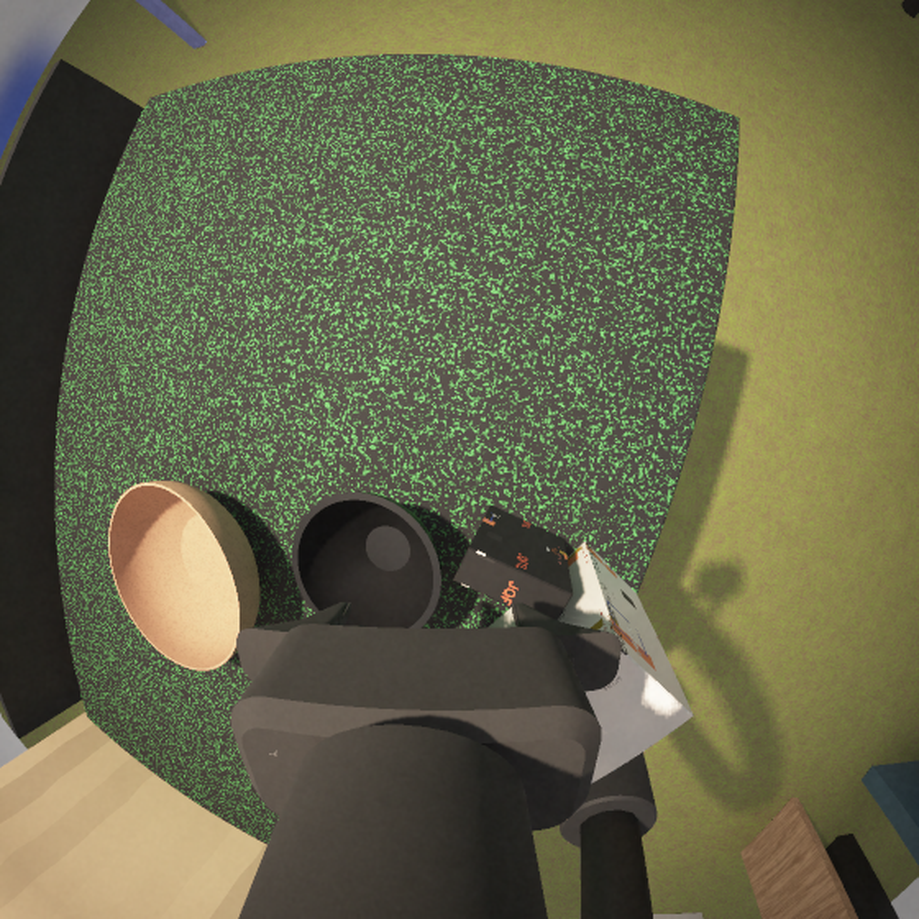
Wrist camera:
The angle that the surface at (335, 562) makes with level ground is 55°.
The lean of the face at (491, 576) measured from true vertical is 90°.
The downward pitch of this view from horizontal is 78°.
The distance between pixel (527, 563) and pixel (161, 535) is 325mm.
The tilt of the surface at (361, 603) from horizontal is 58°.
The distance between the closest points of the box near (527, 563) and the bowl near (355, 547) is 17mm.
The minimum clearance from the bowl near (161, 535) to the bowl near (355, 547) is 43mm.
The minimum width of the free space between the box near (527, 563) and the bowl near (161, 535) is 158mm.
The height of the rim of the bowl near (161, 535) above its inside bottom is 61mm.
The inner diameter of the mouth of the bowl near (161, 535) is 149mm.
